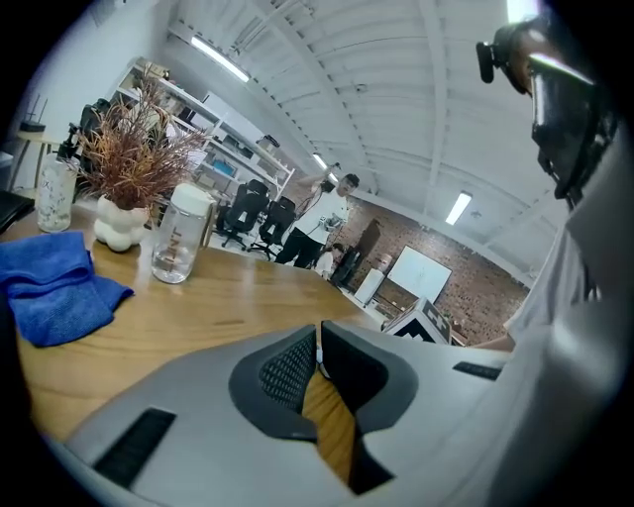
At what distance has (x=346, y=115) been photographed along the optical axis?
1.85 metres

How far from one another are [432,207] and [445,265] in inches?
55.39

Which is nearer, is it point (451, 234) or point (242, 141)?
point (242, 141)

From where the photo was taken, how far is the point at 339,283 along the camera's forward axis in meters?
3.48

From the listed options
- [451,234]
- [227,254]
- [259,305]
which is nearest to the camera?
[259,305]

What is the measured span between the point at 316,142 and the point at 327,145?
31.1 cm

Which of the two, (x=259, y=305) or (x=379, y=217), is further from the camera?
(x=379, y=217)

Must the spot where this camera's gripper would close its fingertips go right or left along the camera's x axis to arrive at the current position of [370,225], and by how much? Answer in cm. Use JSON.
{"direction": "right", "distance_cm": 102.3}

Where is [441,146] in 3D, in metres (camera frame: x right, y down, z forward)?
(1.567, -1.353, 1.338)

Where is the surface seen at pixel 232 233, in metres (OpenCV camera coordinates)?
(-1.450, -0.320, 2.320)

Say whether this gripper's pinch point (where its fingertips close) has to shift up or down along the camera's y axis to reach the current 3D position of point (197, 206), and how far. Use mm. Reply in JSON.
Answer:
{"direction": "up", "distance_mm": 120}

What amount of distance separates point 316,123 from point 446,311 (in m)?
4.95

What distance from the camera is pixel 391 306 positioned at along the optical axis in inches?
126.97

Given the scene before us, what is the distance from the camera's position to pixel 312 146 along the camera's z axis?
339.8 cm

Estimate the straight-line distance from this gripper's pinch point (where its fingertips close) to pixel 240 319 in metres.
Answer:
0.20

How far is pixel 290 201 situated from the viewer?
2.35 meters

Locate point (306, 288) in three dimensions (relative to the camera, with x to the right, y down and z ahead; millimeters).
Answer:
(-42, 135, 539)

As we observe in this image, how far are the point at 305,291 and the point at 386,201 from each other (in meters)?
4.04

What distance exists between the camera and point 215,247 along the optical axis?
6.070 ft

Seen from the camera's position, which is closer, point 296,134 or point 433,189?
point 433,189

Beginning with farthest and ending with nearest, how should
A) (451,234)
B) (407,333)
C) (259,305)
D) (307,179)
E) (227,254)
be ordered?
(451,234)
(307,179)
(227,254)
(259,305)
(407,333)

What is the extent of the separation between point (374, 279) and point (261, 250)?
2.60 m

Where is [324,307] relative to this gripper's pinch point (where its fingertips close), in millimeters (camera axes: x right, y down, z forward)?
(13, 128, 361)

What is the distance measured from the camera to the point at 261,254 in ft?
8.62

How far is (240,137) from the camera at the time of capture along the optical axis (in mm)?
2252

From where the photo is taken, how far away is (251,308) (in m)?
0.28

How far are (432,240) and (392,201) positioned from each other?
1.47 meters
